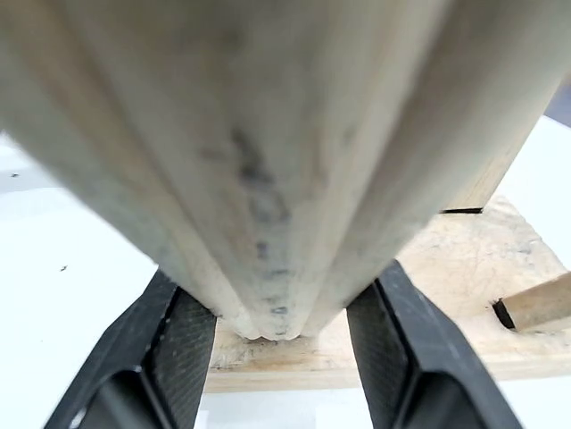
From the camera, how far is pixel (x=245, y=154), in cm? Roughly 3.8 centimetres.
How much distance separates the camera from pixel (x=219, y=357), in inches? Roughly 4.3 inches.
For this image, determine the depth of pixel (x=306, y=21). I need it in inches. Roughly 1.1 inches.
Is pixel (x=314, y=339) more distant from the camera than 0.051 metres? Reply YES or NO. YES.
